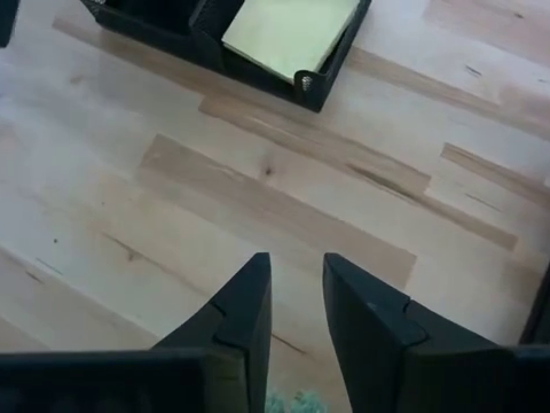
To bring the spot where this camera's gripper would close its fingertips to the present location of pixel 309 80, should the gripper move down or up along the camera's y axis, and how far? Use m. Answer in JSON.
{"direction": "up", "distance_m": 0.106}

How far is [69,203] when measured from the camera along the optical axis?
11.39 inches

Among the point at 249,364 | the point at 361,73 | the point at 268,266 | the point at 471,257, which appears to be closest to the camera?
the point at 249,364

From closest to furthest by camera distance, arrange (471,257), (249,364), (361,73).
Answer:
1. (249,364)
2. (471,257)
3. (361,73)

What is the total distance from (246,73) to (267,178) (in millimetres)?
84

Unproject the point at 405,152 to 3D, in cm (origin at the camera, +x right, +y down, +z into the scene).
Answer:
(9.8, -4.1, 28.2)

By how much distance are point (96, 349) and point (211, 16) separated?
0.836ft

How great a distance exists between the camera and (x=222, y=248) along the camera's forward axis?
27.7cm

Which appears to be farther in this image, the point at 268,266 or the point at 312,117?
the point at 312,117

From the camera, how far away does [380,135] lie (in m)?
0.285

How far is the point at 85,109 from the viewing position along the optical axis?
303 millimetres

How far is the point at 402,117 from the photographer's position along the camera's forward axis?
287 mm

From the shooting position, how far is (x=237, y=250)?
0.905 feet

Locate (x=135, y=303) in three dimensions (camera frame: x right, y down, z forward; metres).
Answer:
(-0.102, 0.071, 0.273)

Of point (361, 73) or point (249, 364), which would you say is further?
point (361, 73)

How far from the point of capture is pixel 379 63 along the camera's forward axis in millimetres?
296

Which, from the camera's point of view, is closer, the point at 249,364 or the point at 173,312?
the point at 249,364

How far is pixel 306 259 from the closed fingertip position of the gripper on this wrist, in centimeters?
16.4

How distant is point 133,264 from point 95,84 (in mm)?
154

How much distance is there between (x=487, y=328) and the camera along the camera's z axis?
25.7 centimetres

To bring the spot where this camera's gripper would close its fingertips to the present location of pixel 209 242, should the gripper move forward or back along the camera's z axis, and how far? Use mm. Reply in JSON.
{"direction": "forward", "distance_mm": 169}

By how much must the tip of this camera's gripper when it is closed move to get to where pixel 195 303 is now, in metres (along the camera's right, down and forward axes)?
(-0.067, 0.052, 0.161)

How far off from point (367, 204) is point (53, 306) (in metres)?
0.246

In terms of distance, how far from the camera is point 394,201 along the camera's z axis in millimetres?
276

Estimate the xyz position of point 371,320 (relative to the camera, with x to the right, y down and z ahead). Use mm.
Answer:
(19, 22, 72)

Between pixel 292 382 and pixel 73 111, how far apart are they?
27.1 cm

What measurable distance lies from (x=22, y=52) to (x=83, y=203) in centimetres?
15.0
